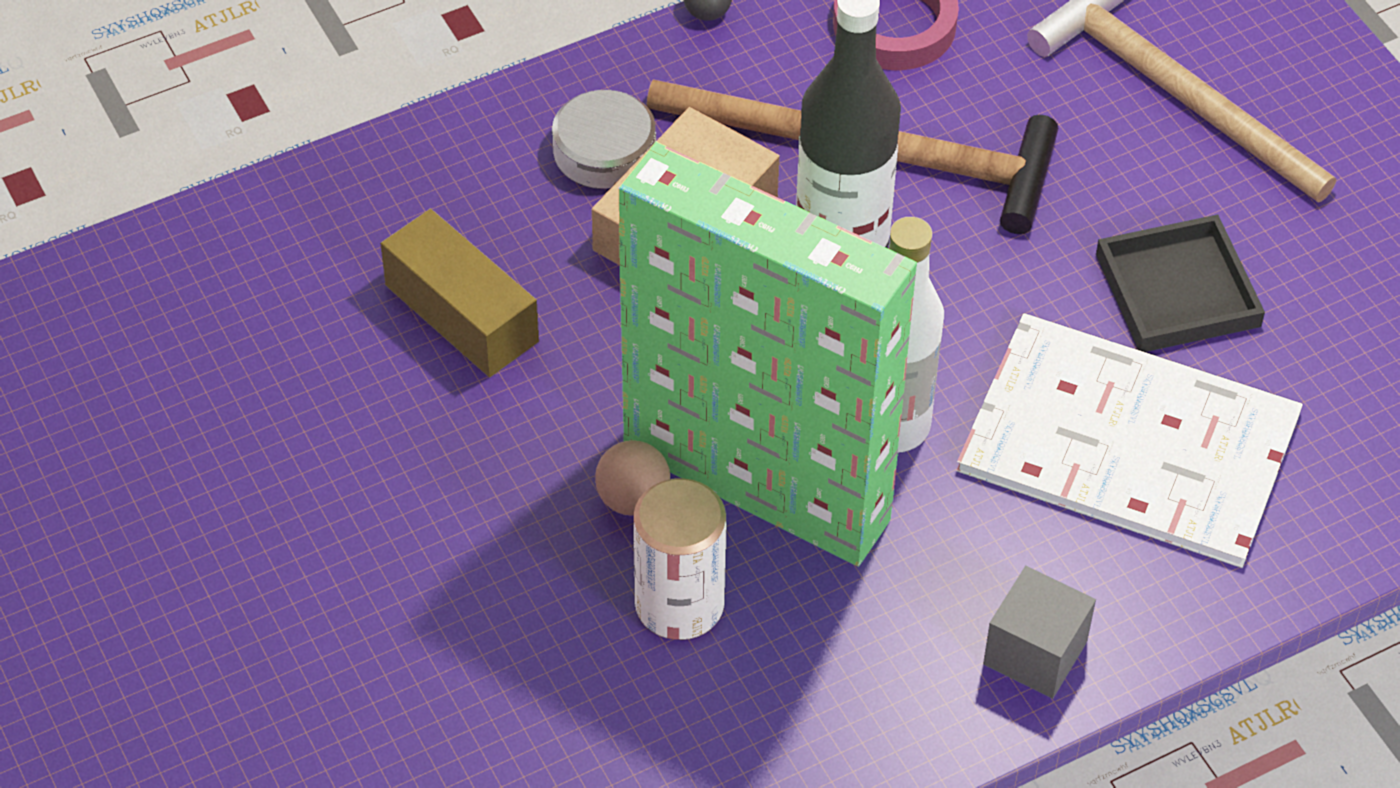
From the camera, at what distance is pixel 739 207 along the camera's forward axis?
2.110m

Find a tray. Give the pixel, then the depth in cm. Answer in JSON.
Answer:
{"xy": [1179, 283], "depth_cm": 247.0}

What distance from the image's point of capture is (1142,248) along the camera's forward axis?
2.491m

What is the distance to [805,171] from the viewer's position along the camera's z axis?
236.8cm

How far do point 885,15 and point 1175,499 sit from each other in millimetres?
552

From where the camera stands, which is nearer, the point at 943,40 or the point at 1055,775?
the point at 943,40

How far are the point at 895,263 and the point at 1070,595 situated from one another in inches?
12.14

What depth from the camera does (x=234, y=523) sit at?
7.640 ft

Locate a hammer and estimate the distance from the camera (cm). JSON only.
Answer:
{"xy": [911, 146], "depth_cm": 252.7}

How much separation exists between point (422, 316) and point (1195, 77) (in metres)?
0.682

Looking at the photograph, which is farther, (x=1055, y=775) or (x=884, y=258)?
(x=1055, y=775)

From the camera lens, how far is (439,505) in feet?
7.677

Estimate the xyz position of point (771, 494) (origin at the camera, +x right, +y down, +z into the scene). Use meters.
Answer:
(0.054, 0.075, 2.302)

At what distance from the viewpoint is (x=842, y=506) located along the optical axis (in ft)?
7.414

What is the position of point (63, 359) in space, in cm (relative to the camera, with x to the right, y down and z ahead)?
(-50.2, -2.7, 242.0)

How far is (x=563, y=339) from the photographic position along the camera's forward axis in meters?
2.435

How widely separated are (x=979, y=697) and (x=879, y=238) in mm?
394

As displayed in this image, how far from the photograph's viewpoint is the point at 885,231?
2425 mm

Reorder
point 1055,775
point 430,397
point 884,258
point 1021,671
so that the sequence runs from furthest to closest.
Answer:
1. point 1055,775
2. point 430,397
3. point 1021,671
4. point 884,258
